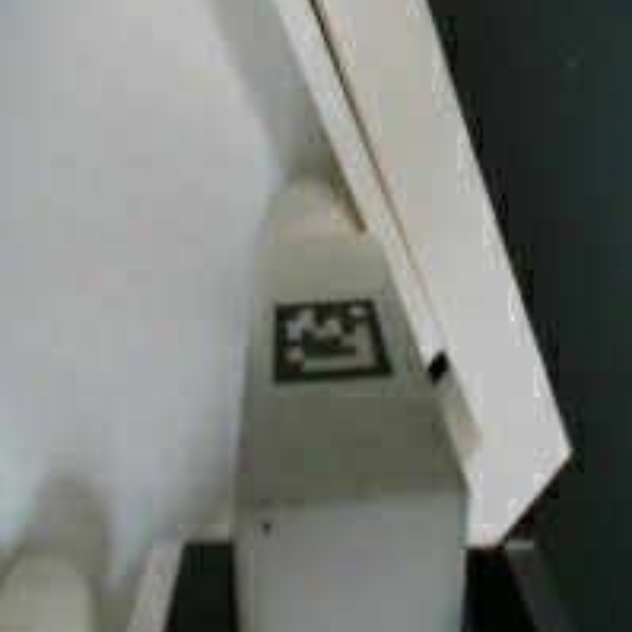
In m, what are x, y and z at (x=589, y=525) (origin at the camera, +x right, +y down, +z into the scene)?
(0.104, 0.045, 0.194)

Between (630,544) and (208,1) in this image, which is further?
(630,544)

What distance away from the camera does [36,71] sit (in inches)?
5.59

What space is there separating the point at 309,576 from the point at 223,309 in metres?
0.105

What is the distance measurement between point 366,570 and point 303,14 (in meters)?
0.081

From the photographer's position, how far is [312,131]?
0.153m

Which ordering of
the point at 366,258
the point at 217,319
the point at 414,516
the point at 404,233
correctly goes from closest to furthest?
the point at 414,516
the point at 366,258
the point at 404,233
the point at 217,319

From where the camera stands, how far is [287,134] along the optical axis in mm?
152

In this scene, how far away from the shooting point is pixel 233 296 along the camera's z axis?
16.1 cm

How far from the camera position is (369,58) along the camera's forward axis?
0.400 feet

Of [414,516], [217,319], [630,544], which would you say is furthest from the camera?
[630,544]

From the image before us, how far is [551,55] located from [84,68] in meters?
0.139

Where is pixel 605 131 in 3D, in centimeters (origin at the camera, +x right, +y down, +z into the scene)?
(9.3, -3.3, 16.3)

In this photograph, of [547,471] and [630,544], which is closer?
[547,471]

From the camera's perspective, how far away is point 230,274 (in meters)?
0.160

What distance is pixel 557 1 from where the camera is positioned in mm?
153

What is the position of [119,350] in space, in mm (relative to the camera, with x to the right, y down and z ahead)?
(-64, 6, 162)

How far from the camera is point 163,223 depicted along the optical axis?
15.4 centimetres

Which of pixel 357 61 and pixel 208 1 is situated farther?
pixel 208 1

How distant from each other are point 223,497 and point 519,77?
12.4cm

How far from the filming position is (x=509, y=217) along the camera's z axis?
16.6 cm

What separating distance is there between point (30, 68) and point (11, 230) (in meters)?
0.029
